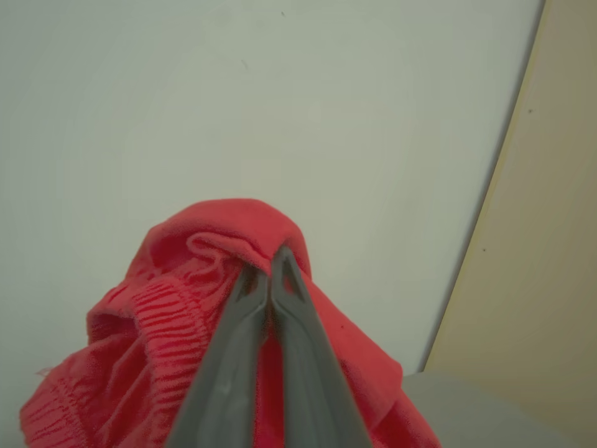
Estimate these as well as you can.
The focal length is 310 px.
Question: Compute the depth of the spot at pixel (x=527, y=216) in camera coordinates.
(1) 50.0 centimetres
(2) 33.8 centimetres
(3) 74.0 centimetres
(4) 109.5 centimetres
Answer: (3) 74.0 centimetres

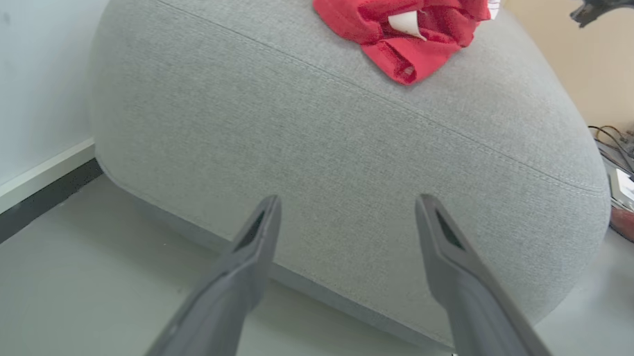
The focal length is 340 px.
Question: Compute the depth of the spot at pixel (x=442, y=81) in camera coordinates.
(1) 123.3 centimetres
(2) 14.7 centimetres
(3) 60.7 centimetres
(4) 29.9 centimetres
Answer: (4) 29.9 centimetres

